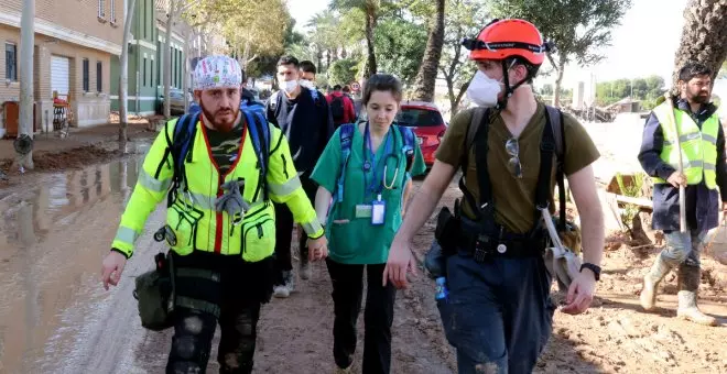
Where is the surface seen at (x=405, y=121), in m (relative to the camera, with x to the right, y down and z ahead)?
(0.87, -1.35, 15.86)

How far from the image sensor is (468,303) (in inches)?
114

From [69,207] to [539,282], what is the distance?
900 centimetres

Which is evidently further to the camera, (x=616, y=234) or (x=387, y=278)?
(x=616, y=234)

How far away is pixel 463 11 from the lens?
35.0m

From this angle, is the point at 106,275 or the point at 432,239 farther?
the point at 432,239

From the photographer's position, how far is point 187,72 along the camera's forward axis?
38719mm

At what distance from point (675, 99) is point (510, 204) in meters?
3.28

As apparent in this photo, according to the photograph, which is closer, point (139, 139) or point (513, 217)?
point (513, 217)

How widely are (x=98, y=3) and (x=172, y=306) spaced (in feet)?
94.6

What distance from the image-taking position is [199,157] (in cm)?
329

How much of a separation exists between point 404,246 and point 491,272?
41 centimetres

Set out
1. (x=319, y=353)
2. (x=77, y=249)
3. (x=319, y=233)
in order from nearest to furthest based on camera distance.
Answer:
(x=319, y=233) → (x=319, y=353) → (x=77, y=249)

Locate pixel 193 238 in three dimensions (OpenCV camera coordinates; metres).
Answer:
(-0.72, 0.22, 3.28)

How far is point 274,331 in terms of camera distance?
17.3ft

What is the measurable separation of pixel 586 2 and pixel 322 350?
25.8 meters

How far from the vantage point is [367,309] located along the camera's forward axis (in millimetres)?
4023

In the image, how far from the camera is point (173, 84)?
54.9 meters

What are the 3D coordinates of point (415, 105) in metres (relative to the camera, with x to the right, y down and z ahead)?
(1.09, -1.72, 16.12)

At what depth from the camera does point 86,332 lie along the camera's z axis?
17.0ft

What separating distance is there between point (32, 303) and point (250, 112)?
3.30m

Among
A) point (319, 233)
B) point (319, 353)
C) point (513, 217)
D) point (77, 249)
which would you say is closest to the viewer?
point (513, 217)

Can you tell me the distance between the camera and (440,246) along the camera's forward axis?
3.10 meters
